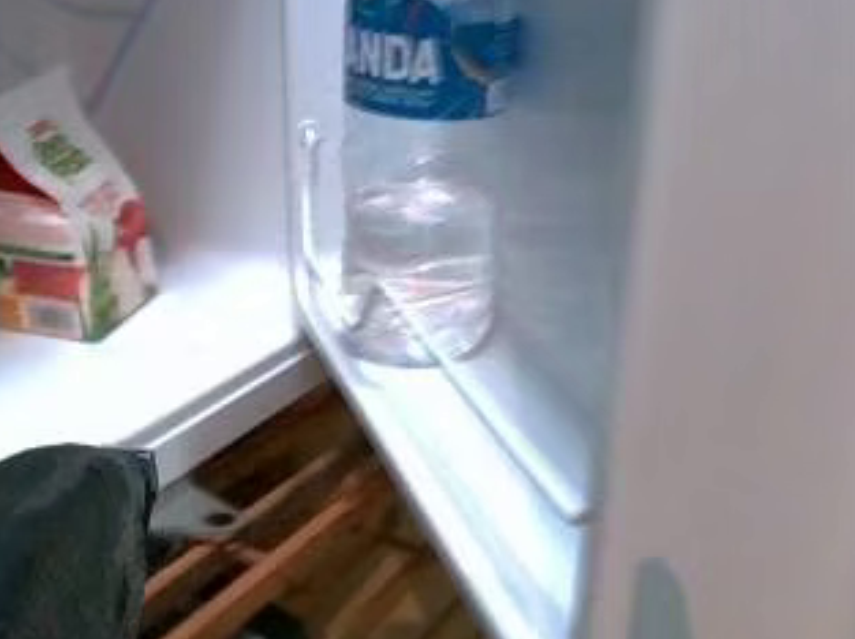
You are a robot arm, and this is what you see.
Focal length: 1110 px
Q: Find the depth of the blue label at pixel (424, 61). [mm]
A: 406 mm
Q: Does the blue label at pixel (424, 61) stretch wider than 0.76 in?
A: Yes
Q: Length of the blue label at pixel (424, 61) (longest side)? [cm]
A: 6.2 cm
